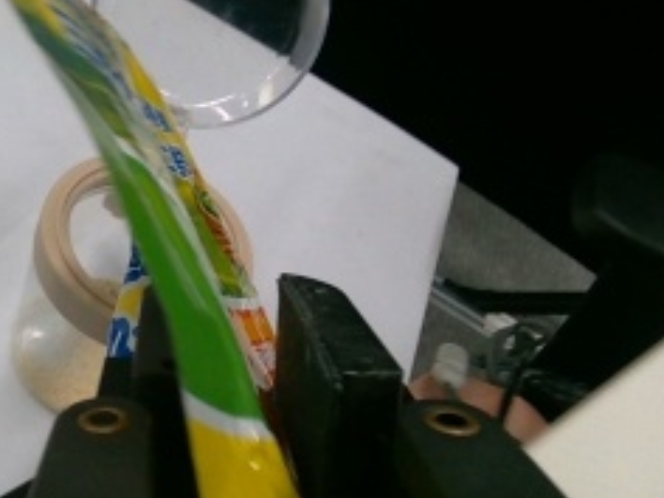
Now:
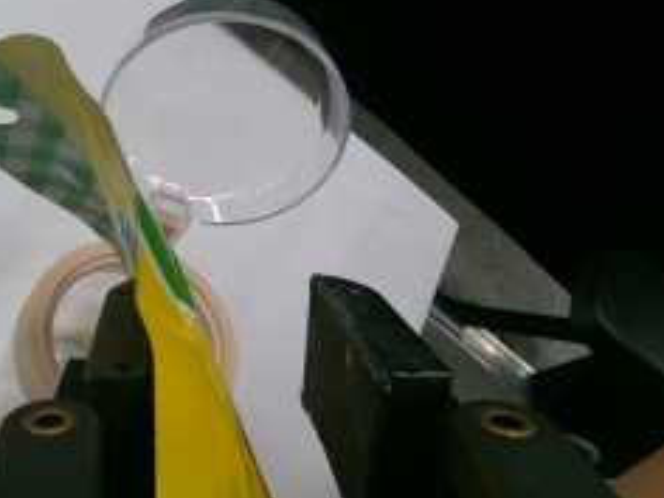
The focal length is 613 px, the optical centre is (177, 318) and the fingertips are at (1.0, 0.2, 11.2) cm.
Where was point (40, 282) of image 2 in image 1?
[46, 204]
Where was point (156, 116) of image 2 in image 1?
[148, 23]
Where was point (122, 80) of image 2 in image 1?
out of view
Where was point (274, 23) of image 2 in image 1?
out of view
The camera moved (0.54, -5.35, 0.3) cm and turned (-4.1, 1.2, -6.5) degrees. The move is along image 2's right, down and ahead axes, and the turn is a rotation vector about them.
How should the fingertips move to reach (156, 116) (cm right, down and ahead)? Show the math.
In image 1: (148, 23)
Lens distortion: small
With the camera's turn undone = (148, 23) rotated by (4.1, -1.2, 6.5) degrees = (171, -35)
Disparity in y = -35 - 116 = -151 px
Pixels from centre = -35 - 318 = -353 px
Depth = (focal length * move down - pixels from centre * move ahead) / disparity = (613 * (-5.35) - (-353) * 0.3) / (-151) = (-3279.55 - (-105.9)) / (-151) = -3173.65 / (-151) = 21.0 cm
Right of the camera = (x - centre x) * depth / focal length = (156 - 177) * 21.0 / 613 = -0.7 cm
Down from the camera = (y - centre y) * depth / focal length = (116 - 318) * 21.0 / 613 = -6.9 cm
Offset = (right, down, depth) - fingertips = (-0.7, -6.9, 21.0) - (1.0, 0.2, 11.2) = (-1.7, -7.1, 9.8) cm
If I closed now, would that point be between the fingertips? no
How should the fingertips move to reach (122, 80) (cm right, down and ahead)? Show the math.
In image 1: out of view, so can't triangulate
Depth ≈ 18.8 cm
Right of the camera = (x - centre x) * depth / focal length = (122 - 177) * 18.8 / 613 = -1.7 cm
Down from the camera = (y - centre y) * depth / focal length = (80 - 318) * 18.8 / 613 = -7.3 cm
Offset = (right, down, depth) - fingertips = (-1.7, -7.3, 18.8) - (1.0, 0.2, 11.2) = (-2.7, -7.5, 7.6) cm
If I closed now, would that point be between the fingertips? no
